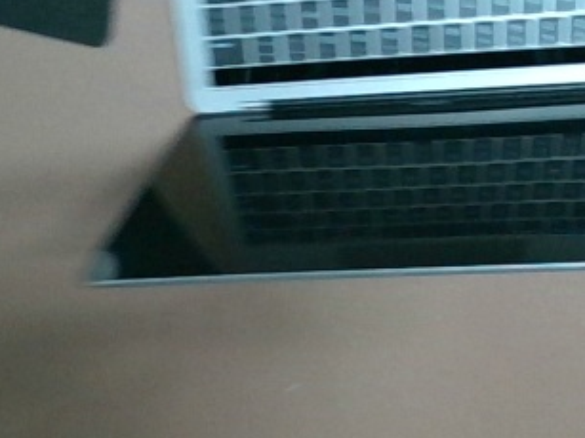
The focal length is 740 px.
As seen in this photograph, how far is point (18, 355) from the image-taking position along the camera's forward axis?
0.552 m

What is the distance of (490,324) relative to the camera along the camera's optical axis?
0.496 meters

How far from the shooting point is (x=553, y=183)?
0.339 m

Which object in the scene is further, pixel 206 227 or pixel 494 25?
pixel 494 25

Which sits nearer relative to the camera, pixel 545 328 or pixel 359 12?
pixel 359 12

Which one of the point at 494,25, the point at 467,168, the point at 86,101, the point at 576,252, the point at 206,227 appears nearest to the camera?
the point at 576,252

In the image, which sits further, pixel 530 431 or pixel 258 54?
pixel 530 431

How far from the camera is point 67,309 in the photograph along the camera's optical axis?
0.535m

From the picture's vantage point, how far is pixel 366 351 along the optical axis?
514 millimetres

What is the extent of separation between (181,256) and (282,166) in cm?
9.7

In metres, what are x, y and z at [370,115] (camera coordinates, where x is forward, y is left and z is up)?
(0.447, -0.047, 0.062)

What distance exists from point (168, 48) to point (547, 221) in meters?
0.271

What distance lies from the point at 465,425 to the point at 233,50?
305mm

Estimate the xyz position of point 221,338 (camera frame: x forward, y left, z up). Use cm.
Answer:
(52.6, 5.0, -8.5)

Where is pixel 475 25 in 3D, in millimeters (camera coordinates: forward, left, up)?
(439, -108, 113)

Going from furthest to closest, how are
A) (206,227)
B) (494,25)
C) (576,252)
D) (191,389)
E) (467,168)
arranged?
1. (191,389)
2. (494,25)
3. (467,168)
4. (206,227)
5. (576,252)

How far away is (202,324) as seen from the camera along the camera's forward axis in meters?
0.525

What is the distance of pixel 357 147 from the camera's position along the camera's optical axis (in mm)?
405

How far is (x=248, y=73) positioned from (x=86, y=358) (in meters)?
0.244

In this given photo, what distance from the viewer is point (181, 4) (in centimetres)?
45.9

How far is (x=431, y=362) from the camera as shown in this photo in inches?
20.09

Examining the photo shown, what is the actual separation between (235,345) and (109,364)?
97 mm

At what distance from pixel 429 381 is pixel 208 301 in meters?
0.166
